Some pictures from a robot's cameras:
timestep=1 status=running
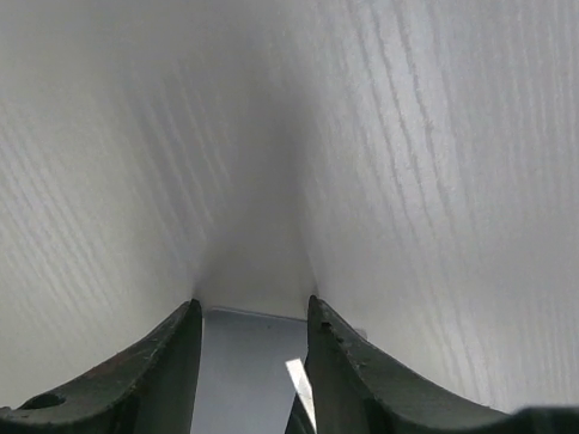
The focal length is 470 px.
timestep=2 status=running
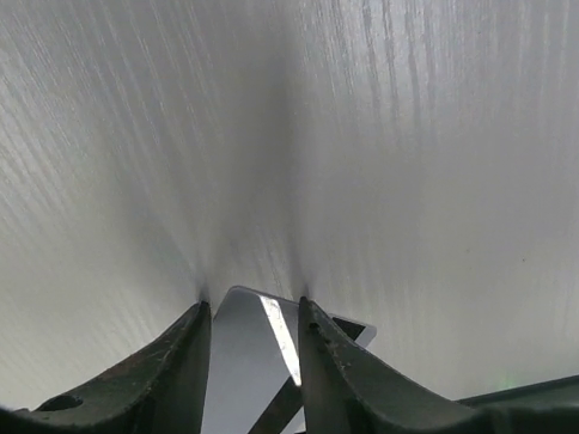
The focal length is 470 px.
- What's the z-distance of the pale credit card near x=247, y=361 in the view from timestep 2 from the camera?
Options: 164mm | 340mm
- 164mm
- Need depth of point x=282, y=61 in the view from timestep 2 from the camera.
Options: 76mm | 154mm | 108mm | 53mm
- 108mm
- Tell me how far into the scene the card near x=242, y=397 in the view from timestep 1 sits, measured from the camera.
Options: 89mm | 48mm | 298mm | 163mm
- 163mm
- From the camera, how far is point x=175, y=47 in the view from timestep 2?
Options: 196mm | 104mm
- 104mm
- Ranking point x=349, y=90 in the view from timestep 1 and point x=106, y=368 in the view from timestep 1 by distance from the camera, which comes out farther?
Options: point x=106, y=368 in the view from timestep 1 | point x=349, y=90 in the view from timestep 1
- point x=349, y=90 in the view from timestep 1
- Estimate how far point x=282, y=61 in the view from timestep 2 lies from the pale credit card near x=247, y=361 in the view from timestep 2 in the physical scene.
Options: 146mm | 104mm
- 104mm
